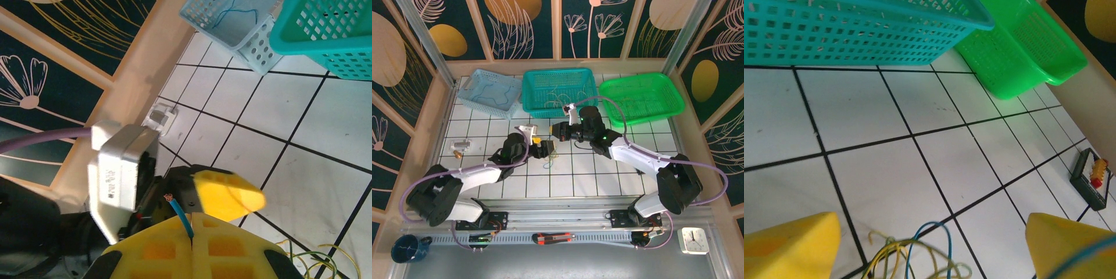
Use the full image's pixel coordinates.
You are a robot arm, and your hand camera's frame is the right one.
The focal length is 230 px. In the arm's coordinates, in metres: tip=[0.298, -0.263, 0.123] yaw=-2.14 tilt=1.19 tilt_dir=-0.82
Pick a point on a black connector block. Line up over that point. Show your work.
Black connector block: pixel (1081, 184)
Spot straight below the gripper: (852, 266)
Error right in the picture ≈ 0.362 m
Error up in the picture ≈ 0.154 m
Picture right, in the arm's axes = (cos(yaw), sin(yaw)) = (cos(-2.14), sin(-2.14)) = (-0.539, -0.842)
Picture up, in the arm's axes = (-sin(yaw), cos(yaw)) = (0.842, -0.539)
Move = error right * picture right + error up * picture up = 0.362 * (-0.539, -0.842) + 0.154 * (0.842, -0.539) = (-0.065, -0.388) m
Target = tip + move = (0.298, -0.263) + (-0.065, -0.388) = (0.233, -0.651) m
Length of the move = sqrt((-0.065)^2 + (-0.388)^2) = 0.393 m
Already lined up (within 0.02 m)? 0.393 >= 0.02, so no
